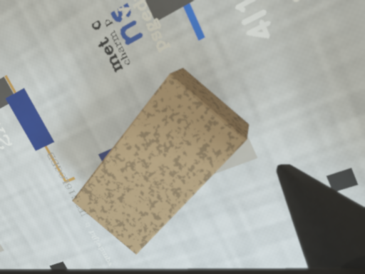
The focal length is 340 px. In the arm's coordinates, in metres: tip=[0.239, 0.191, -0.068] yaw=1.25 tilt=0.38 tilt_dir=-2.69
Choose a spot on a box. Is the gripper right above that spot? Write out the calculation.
Box: at (162, 160)
Spot straight below the gripper: (149, 151)
Gap right in the image ≈ 0.005 m
Gap up in the image ≈ -0.003 m
Image right, in the arm's axes = (cos(yaw), sin(yaw)) = (cos(1.25), sin(1.25)) = (0.315, 0.949)
Image up, in the arm's axes = (-sin(yaw), cos(yaw)) = (-0.949, 0.315)
Move = gap right × image right + gap up × image up = 0.005 × (0.315, 0.949) + (-0.003) × (-0.949, 0.315) = (0.004, 0.004) m
New position = tip + move = (0.239, 0.191) + (0.004, 0.004) = (0.243, 0.195) m
Distance to move = √(0.004² + 0.004²) = 0.006 m
Lined up (within 0.02 m)? 0.006 < 0.02, so yes
